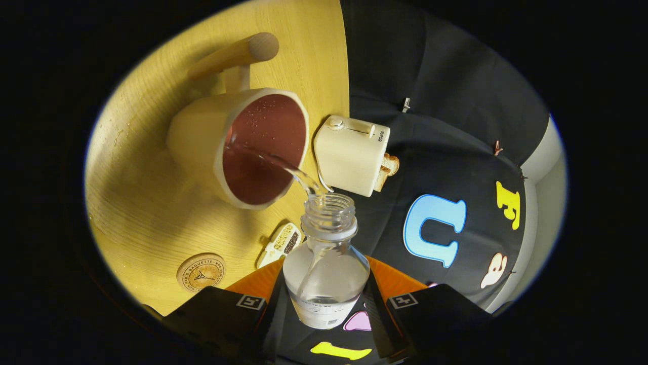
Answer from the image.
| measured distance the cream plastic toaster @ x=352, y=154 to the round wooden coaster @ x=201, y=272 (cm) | 37.7 |
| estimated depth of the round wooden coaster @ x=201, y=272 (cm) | 16.1 |
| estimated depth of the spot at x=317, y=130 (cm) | 38.4 |
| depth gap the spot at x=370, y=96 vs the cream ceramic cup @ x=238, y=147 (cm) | 70.5 |
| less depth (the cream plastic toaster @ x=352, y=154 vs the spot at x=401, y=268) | cream plastic toaster @ x=352, y=154 |
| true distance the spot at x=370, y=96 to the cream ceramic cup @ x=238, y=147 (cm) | 98.8 |
